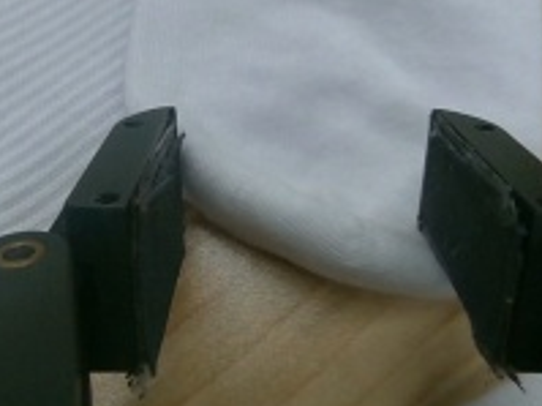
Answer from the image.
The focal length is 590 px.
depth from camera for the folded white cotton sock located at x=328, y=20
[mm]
113 millimeters

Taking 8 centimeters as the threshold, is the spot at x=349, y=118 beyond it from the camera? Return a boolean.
True

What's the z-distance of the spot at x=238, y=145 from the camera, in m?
0.103 meters

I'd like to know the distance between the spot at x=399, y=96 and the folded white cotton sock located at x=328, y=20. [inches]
0.8 inches

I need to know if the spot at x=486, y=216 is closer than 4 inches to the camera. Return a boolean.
True

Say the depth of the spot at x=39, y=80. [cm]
11.8 centimeters

